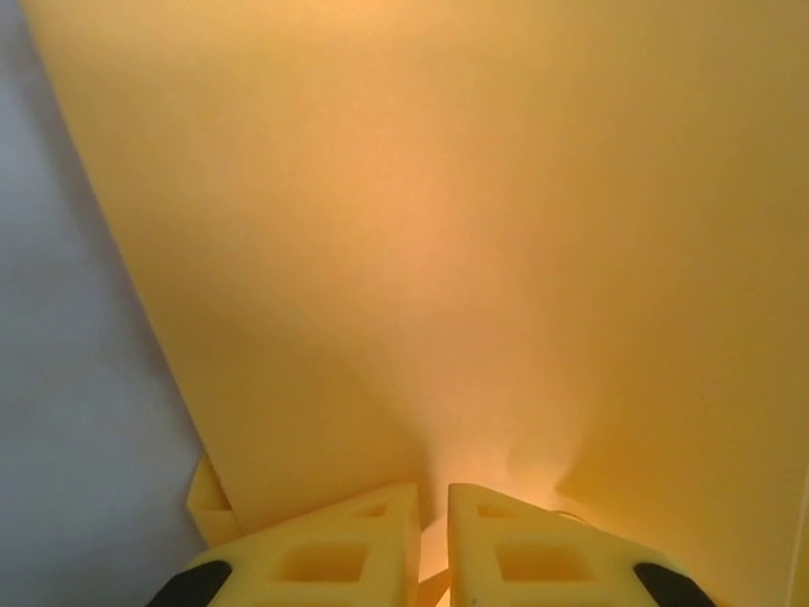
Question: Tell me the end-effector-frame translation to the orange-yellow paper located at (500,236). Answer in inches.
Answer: 0.4 inches right, 1.7 inches up, 0.6 inches forward

